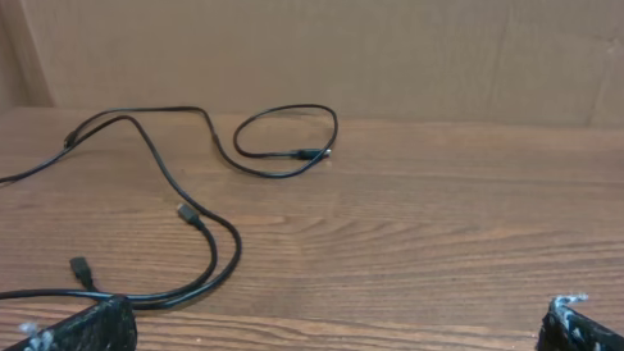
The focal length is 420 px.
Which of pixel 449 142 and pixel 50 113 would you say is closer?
pixel 449 142

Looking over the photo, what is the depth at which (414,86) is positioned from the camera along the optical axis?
58.9cm

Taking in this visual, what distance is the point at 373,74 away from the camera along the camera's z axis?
1.933 feet

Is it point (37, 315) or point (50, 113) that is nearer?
point (37, 315)

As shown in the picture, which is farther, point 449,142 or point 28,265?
point 449,142

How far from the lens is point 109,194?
0.457 meters

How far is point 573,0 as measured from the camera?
505mm

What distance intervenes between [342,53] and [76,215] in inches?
14.93

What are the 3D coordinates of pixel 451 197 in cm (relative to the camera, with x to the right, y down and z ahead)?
(14.7, 2.4, 42.9)

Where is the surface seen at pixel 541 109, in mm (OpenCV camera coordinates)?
(334, -96, 579)

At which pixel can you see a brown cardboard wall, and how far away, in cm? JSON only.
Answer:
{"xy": [381, 21], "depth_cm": 55.2}

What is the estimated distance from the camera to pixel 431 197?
43.0cm

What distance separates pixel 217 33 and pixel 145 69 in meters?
0.129

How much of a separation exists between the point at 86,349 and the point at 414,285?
28.0cm

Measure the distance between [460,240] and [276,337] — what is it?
187 mm

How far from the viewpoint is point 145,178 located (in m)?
0.481

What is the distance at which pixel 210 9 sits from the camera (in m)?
0.579

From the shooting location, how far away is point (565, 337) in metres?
0.082
